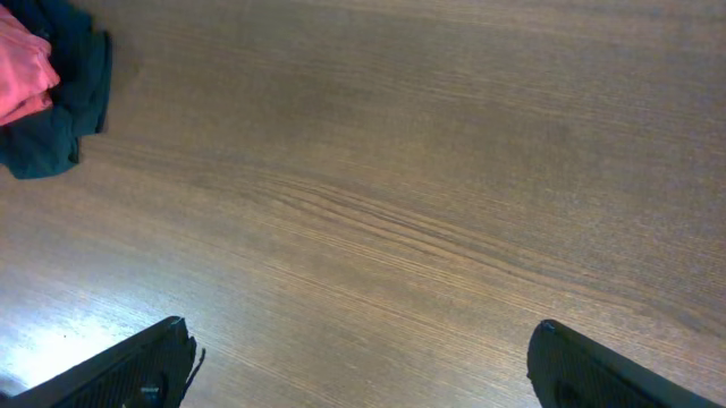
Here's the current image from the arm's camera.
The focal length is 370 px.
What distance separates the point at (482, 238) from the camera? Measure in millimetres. 372mm
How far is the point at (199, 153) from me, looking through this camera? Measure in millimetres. 464mm
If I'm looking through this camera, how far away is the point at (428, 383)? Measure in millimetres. 349mm
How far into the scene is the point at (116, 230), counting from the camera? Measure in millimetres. 460mm
